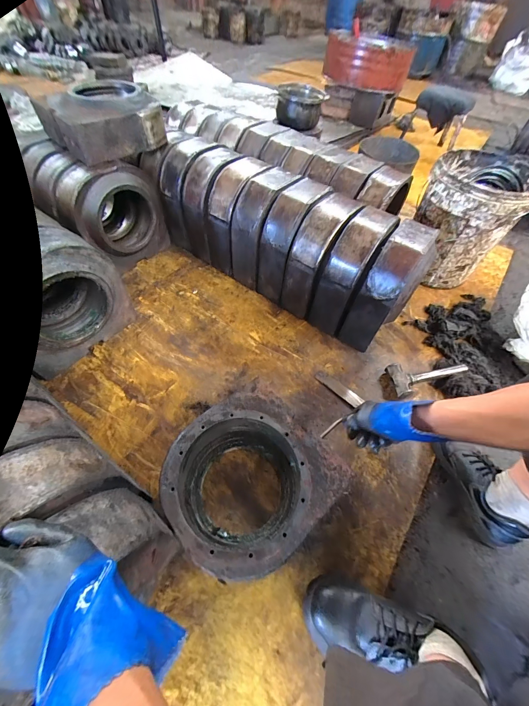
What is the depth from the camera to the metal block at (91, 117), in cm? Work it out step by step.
Opposite edges: (47, 134), (161, 106)
Real size across the view ≈ 34.7 cm
Size in pixels = √((161 - 47)² + (134 - 106)²) = 117 px
Focal length ≈ 280 px
Depth = focal length × real size / size in pixels = 280 × 34.7 / 117 = 83.0 cm
